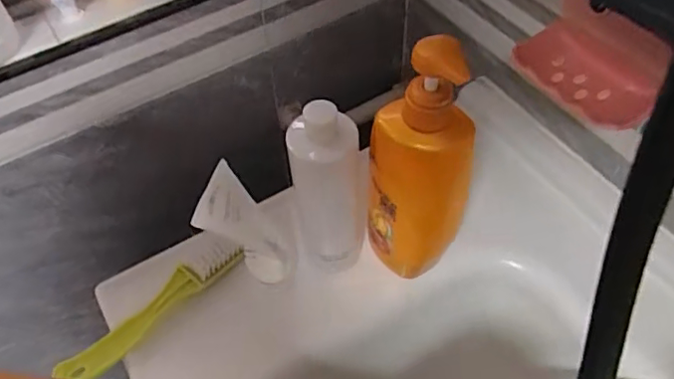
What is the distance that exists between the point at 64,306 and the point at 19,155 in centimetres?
30.5

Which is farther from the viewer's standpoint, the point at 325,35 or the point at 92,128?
the point at 325,35

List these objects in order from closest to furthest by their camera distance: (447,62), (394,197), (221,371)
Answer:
(447,62) → (394,197) → (221,371)

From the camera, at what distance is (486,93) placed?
29.54 inches

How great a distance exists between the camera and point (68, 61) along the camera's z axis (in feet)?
2.00

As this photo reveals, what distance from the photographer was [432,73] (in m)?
0.40

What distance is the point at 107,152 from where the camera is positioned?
27.83 inches

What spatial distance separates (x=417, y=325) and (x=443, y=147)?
248 mm

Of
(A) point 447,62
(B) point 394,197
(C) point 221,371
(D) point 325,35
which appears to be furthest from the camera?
(D) point 325,35

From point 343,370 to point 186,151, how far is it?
354mm

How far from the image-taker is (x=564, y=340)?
2.036ft

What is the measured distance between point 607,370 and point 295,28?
724 millimetres

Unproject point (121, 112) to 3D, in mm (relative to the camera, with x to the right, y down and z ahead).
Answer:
(-255, -91, 681)

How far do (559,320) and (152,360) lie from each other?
0.41m

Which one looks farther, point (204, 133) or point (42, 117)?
point (204, 133)

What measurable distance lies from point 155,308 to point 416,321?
0.880ft

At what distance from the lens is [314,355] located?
0.58m

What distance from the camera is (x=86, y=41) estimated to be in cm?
60.7

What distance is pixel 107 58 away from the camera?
630 millimetres

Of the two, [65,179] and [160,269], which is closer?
[160,269]

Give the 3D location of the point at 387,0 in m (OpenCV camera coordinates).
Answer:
(0.072, -0.269, 0.819)

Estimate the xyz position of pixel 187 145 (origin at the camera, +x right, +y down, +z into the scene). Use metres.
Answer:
(-0.196, -0.057, 0.756)

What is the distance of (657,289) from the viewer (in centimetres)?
58.7
